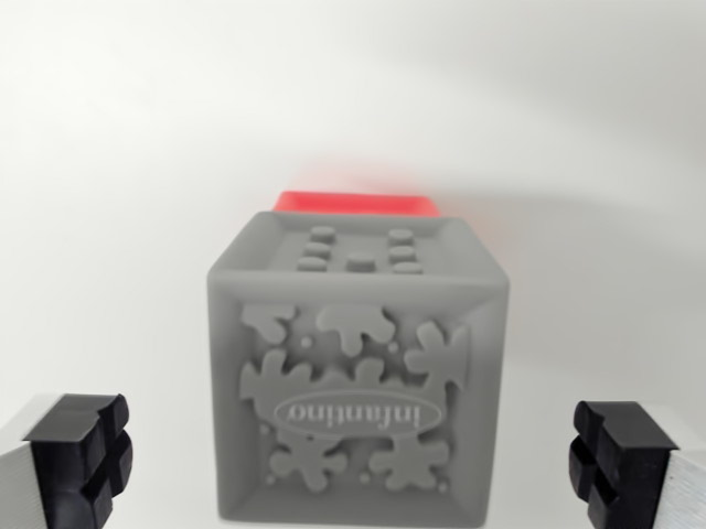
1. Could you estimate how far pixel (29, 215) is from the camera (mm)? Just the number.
207
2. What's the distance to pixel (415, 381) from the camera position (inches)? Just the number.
4.3
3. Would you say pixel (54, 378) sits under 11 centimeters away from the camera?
no
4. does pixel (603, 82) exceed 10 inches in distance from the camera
no
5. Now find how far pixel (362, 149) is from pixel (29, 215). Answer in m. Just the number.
0.125
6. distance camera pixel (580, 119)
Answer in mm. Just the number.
199
